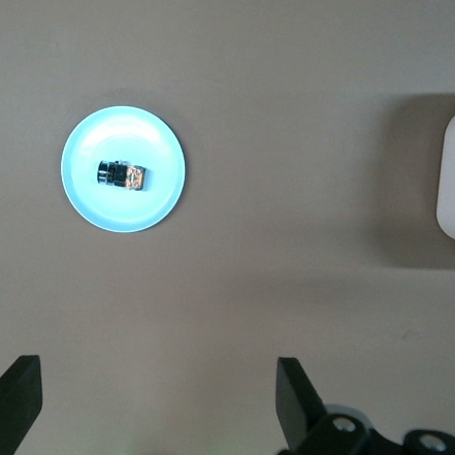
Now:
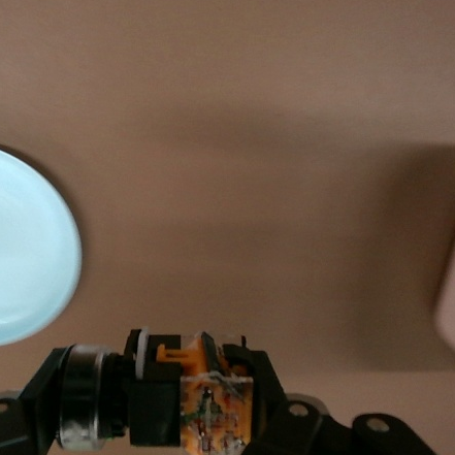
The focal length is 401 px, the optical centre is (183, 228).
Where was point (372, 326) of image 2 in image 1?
[388, 229]
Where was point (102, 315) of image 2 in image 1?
[198, 216]
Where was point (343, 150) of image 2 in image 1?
[348, 102]
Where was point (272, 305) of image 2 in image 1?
[311, 211]
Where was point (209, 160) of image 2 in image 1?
[262, 113]
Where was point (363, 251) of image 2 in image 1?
[372, 171]
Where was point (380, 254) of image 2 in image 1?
[385, 173]
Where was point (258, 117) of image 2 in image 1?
[291, 84]
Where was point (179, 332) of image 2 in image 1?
[247, 230]
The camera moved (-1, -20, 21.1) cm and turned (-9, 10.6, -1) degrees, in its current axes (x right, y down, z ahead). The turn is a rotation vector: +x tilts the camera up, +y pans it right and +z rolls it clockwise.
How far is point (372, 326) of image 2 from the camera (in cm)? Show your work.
Same point in image 1: (388, 229)
Lens distortion: small
Corrected for the turn = (388, 229) rotated by (9, -10.6, 1) degrees = (304, 170)
Shift in y = 170 - 326 = -156 px
Pixels from centre = 170 - 228 = -58 px
Depth = (focal length · move down - pixels from centre · move ahead) / shift = (401 · (-20) - (-58) · 21.1) / (-156) = (-8020 - (-1223.8)) / (-156) = -6796.2 / (-156) = 43.6 cm
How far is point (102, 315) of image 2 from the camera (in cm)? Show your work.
Same point in image 1: (198, 216)
Lens distortion: small
Corrected for the turn = (198, 216) rotated by (9, -10.6, 1) degrees = (124, 151)
Shift in y = 151 - 315 = -164 px
Pixels from centre = 151 - 228 = -77 px
Depth = (focal length · move down - pixels from centre · move ahead) / shift = (401 · (-20) - (-77) · 21.1) / (-164) = (-8020 - (-1624.7)) / (-164) = -6395.3 / (-164) = 39.0 cm
